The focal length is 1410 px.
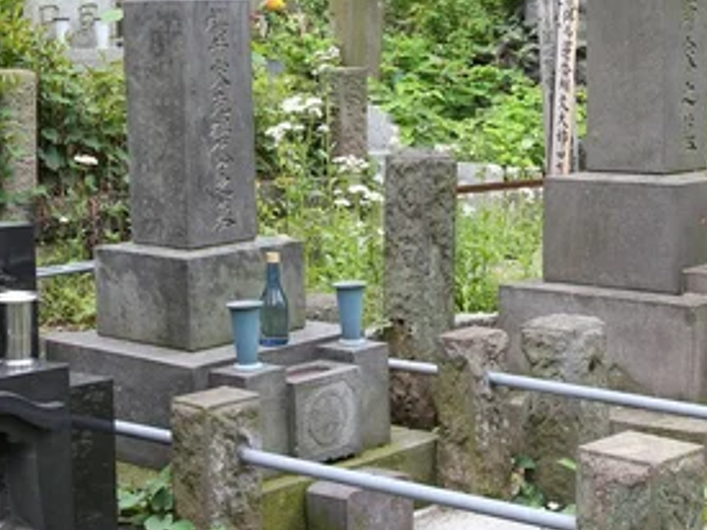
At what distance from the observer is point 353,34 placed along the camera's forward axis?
1336 cm

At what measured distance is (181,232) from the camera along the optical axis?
5444 mm

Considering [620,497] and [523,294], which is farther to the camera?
[523,294]

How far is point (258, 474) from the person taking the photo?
448cm

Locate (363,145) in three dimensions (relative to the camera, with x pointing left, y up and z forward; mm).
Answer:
(-76, 880, 10332)

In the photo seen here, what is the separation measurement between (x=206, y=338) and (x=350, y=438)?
66 centimetres

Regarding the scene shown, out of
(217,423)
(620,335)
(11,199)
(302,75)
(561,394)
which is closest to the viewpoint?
(217,423)

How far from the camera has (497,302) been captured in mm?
7119

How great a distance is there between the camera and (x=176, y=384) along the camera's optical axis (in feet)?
17.0

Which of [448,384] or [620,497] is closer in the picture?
[620,497]

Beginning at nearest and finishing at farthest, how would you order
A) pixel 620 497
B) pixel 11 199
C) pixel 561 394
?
pixel 620 497 < pixel 561 394 < pixel 11 199

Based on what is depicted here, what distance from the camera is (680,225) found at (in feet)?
20.7

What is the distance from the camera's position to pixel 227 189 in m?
5.53

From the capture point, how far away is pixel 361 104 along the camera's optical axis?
1031 centimetres

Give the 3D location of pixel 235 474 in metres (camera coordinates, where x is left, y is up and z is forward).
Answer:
(0.36, -0.64, 4.39)

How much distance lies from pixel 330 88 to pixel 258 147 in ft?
2.78

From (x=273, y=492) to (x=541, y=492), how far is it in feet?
3.94

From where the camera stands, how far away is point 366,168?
9280mm

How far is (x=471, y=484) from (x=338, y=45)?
27.6 ft

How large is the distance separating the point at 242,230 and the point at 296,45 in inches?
283

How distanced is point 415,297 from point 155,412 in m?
1.35

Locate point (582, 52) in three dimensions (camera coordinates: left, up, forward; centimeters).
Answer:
(-231, 214, 1402)
